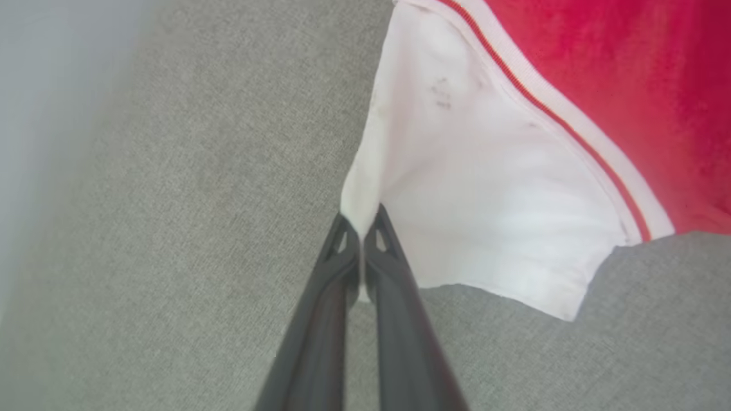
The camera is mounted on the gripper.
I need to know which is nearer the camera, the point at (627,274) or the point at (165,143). point at (627,274)
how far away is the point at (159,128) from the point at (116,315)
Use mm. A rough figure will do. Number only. 127
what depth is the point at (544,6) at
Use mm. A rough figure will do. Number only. 141
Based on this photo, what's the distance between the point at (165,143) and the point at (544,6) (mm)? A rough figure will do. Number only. 229
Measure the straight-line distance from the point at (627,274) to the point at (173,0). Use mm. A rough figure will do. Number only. 310
